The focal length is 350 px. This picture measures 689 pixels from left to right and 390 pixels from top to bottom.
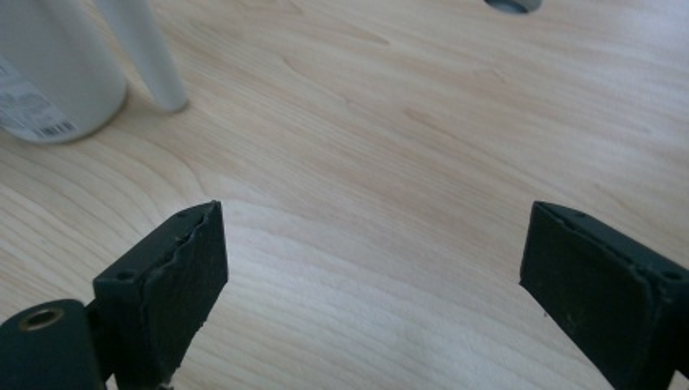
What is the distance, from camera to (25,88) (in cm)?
16.6

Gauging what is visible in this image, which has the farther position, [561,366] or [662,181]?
[662,181]

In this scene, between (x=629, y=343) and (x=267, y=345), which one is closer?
(x=629, y=343)

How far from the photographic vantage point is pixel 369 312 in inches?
6.39

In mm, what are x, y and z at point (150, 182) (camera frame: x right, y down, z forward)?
(-106, -6, 192)

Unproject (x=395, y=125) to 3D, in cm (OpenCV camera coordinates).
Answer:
(3.2, -4.2, 21.6)

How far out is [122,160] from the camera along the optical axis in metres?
0.199

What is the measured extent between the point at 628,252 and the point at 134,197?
206 millimetres

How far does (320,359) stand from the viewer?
0.499 ft

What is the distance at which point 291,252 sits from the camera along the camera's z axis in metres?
0.175

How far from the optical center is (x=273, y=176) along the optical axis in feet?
0.644

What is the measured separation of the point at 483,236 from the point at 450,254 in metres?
0.021

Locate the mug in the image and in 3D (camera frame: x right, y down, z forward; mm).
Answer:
[49,73], at (-141, -58, 168)

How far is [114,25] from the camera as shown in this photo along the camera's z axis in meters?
0.161

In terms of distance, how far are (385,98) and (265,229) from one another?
0.372ft

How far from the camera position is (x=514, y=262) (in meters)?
0.176

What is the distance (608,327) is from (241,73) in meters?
0.230

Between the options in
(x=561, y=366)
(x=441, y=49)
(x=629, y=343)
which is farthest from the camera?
(x=441, y=49)
